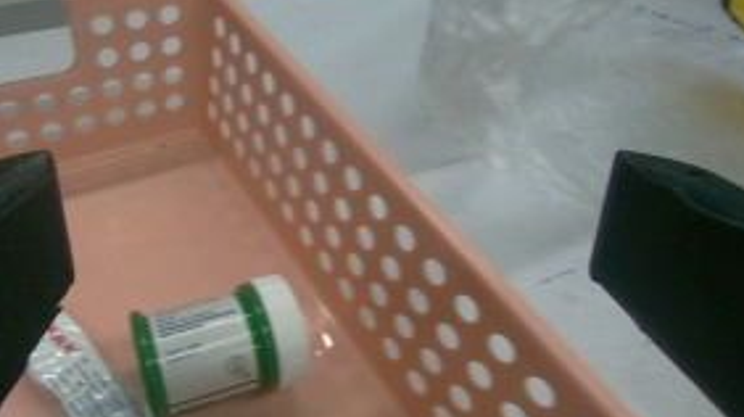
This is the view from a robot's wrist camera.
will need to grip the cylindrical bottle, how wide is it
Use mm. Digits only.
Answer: 31
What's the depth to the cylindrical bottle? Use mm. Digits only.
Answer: 187
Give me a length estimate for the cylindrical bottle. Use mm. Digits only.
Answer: 54
